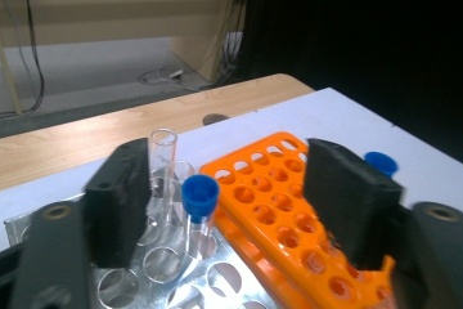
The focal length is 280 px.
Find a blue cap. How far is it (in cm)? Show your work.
Position in the image: (199, 187)
Edges: (200, 174), (200, 222)
Apparent size = 222 − 174 = 48 px
Physical size ≈ 2.1 cm
Distance from the camera = focal length × physical size ÷ apparent size = 280 × 2.1 ÷ 48 = 12.2 cm
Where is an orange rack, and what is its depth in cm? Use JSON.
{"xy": [268, 223], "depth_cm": 20.8}
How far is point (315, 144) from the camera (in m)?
0.10
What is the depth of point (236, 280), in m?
0.14
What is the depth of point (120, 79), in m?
1.78
